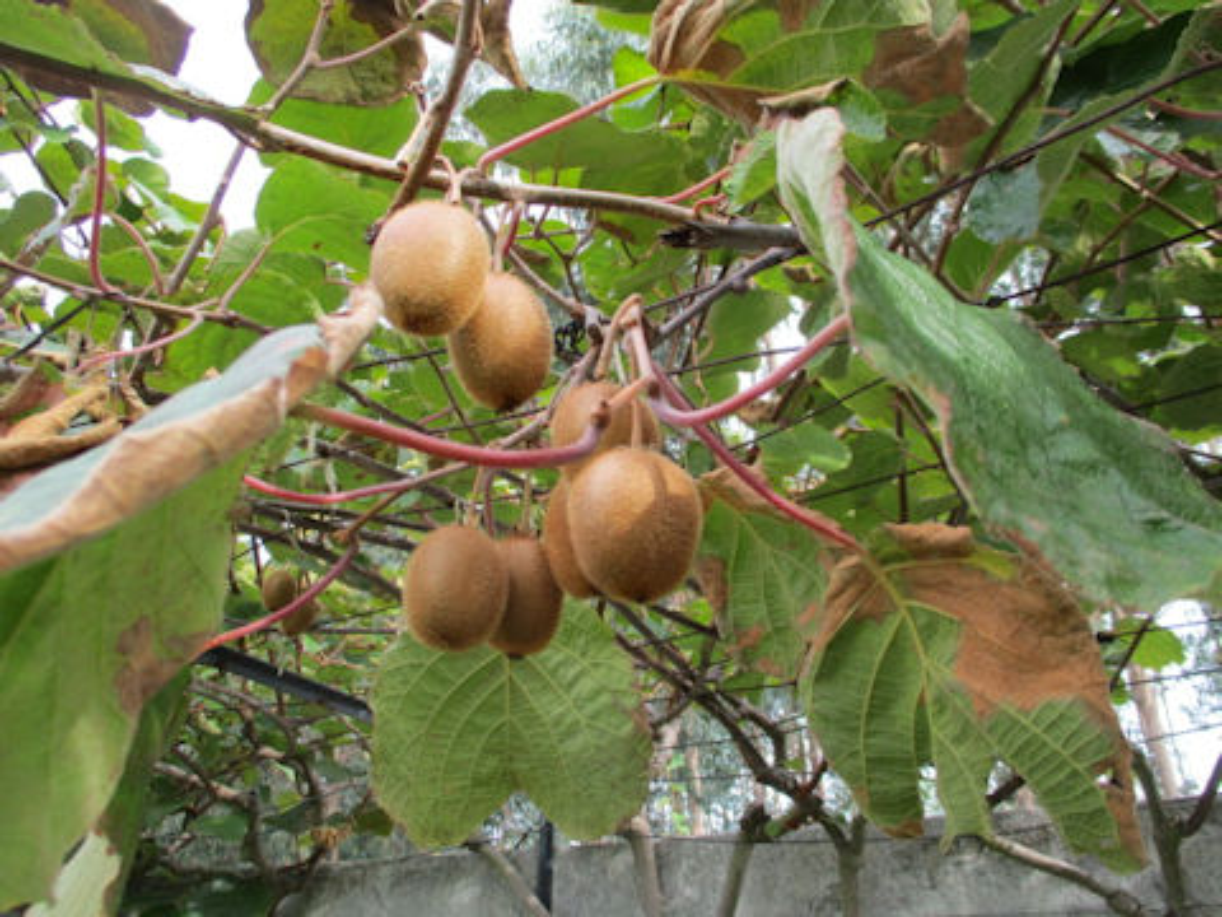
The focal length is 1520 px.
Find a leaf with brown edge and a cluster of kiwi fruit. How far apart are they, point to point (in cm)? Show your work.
Leaf with brown edge: pixel (968, 691), depth: about 69.2 cm
Cluster of kiwi fruit: pixel (576, 546), depth: about 58.6 cm
Offset across the image: about 19.0 cm
Depth offset = 69.2 - 58.6 = 10.6 cm
Total distance = sqrt(offset across the image^2 + depth offset^2) = sqrt(19.0^2 + 10.6^2) = 21.8 cm
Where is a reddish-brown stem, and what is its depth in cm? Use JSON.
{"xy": [459, 449], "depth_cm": 49.7}
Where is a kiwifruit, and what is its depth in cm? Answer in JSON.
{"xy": [635, 523], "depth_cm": 57.0}
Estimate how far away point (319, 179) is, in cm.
89.9
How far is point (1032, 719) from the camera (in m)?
0.674
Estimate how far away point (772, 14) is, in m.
0.695
